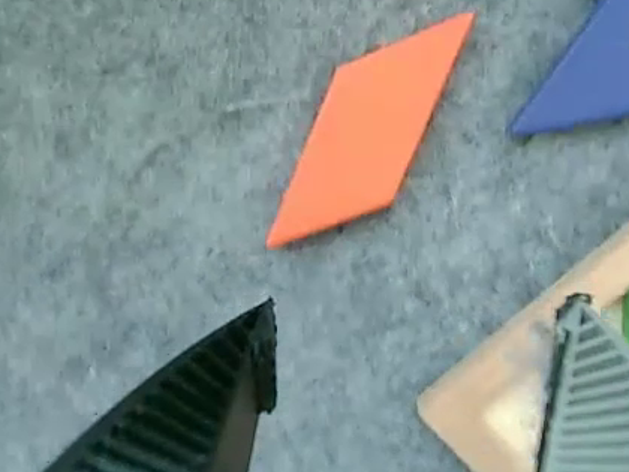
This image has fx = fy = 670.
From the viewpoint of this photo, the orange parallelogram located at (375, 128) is 16.2cm away.
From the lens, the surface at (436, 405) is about 17.5cm away.
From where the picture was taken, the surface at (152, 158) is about 18.1cm away.
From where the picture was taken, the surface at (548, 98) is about 15.5cm away.
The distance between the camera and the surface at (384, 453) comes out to 18.8cm.
